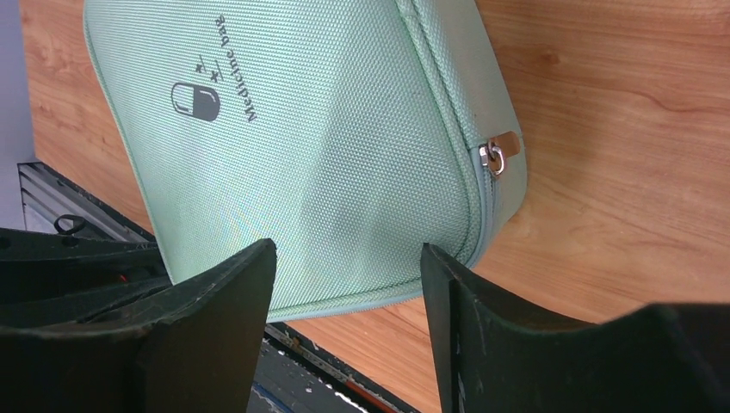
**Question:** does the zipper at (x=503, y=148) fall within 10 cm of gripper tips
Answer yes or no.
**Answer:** Yes

